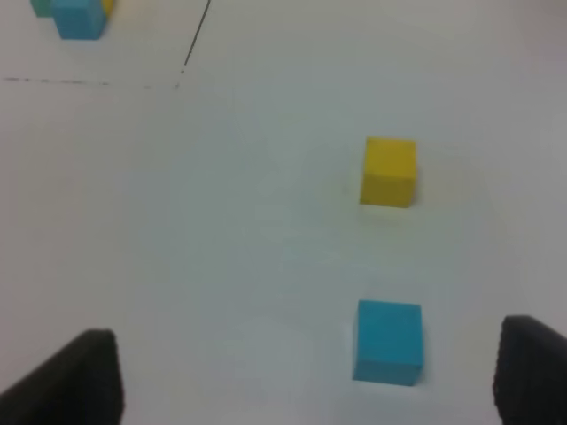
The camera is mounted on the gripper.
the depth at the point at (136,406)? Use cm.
Somewhere near 33 cm.
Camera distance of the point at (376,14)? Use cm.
Its depth is about 61 cm.
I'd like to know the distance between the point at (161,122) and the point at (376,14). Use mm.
Estimated: 285 mm.
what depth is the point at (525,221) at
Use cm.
Estimated at 42 cm.
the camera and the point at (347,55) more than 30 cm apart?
yes
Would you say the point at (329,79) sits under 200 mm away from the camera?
no
